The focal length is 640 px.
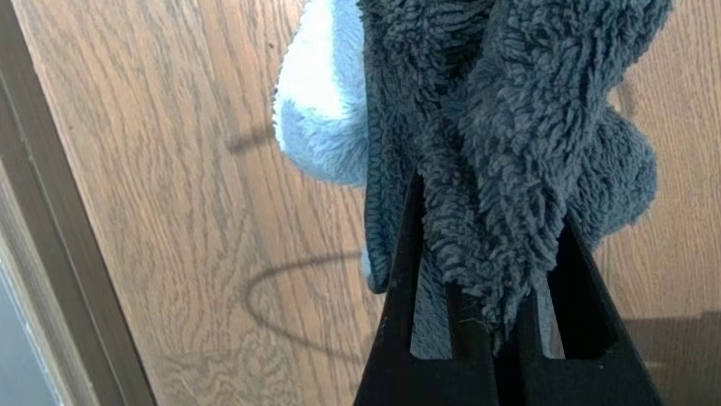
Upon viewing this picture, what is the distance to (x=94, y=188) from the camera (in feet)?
1.567

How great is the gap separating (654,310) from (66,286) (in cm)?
42.4

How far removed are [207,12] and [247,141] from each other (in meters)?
0.087

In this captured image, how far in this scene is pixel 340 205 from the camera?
46.4 cm

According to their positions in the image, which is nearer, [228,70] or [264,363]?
[228,70]

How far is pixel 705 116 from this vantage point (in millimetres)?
407

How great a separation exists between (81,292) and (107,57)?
0.550 ft

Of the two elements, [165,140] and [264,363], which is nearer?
[165,140]

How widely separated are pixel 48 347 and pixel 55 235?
75 mm

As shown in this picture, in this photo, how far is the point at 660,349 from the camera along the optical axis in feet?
1.596

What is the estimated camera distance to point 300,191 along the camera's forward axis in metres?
0.463

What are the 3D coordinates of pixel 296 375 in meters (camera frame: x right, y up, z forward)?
(-0.050, -0.141, 0.534)

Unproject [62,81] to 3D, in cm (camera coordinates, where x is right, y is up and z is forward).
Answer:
(-19.5, 8.0, 44.6)

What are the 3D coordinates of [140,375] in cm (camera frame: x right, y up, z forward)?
(-17.6, -14.1, 54.6)

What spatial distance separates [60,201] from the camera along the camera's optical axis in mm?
462

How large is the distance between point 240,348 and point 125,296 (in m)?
0.096

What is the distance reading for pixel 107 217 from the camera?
1.598 ft

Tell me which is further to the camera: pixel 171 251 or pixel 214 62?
pixel 171 251

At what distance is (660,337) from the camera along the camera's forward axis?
1.579 feet

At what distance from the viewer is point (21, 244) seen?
43.1cm

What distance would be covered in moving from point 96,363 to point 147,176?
0.144 metres
